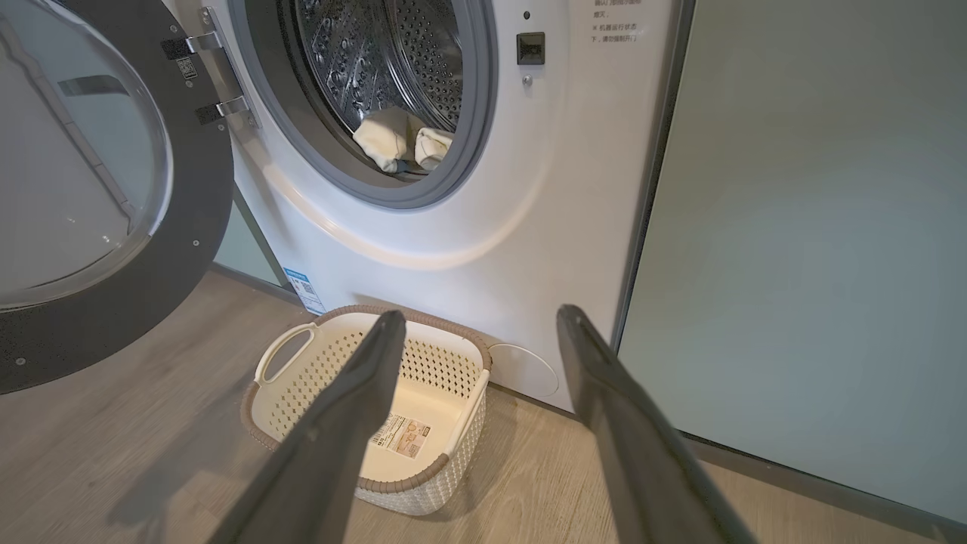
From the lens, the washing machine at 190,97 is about 17.3 in away.
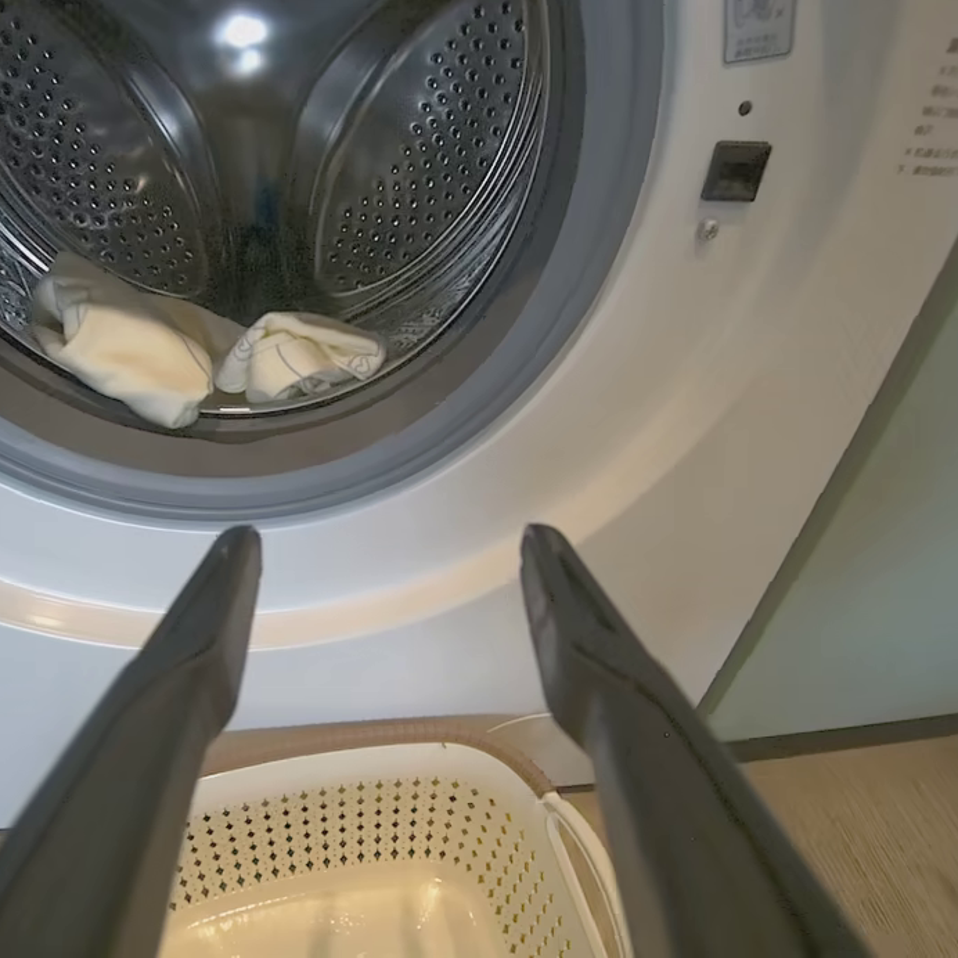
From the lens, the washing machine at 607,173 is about 10.0 in away.
